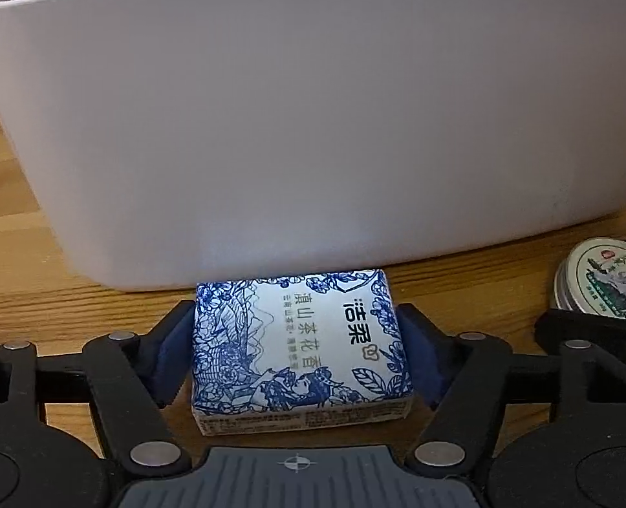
1. Let me know whether the point at (127, 156) is farther from the camera than 9 centimetres. True or false?
true
2. Let me know whether the point at (472, 256) is farther from the camera than 40 centimetres. True or false?
false
3. Let me know whether the point at (557, 284) is farther from the camera than 20 centimetres. True or false?
false
4. Let me know whether the point at (359, 113) is farther from the camera than 30 centimetres. True or false?
false
5. Let me know whether the point at (339, 264) is farther from the camera than 9 centimetres. True or false?
true
